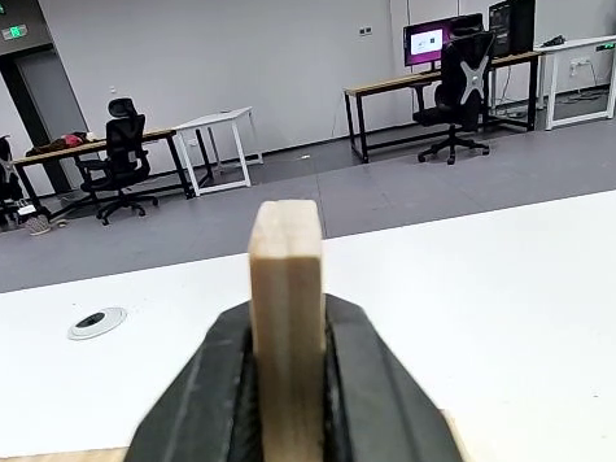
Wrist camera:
* **the surface at (284, 414) z-depth (m):** 0.071
* **the surface at (311, 456) depth (m):** 0.074
* **more remote of the surface at (545, 309) and the surface at (490, 454):** surface at (545, 309)
* **camera-to-surface at (145, 373) distance (m):** 0.304
